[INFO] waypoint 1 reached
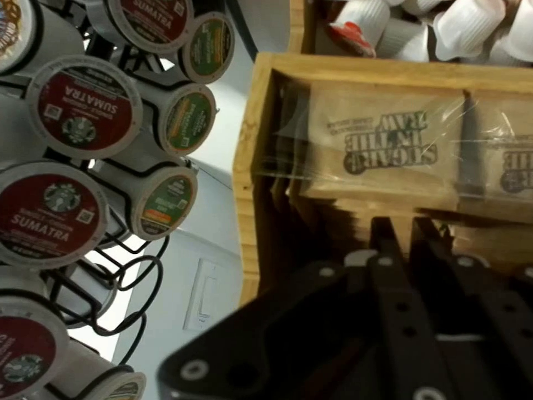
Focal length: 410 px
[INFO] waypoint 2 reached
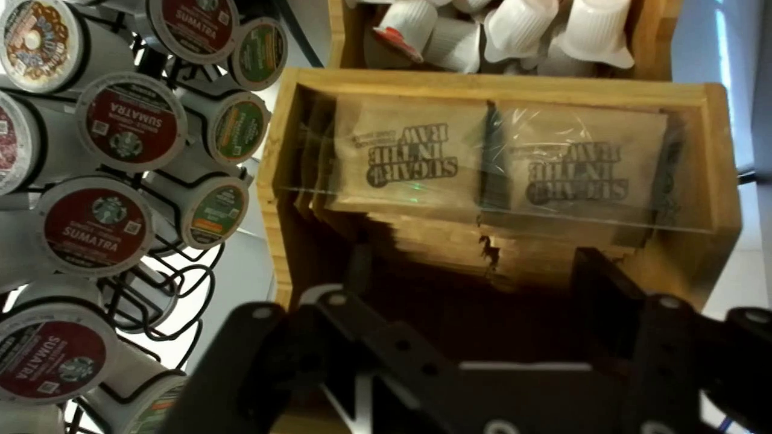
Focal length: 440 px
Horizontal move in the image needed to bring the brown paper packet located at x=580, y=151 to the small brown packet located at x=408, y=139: left.
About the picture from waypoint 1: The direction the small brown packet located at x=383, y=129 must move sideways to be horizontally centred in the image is left.
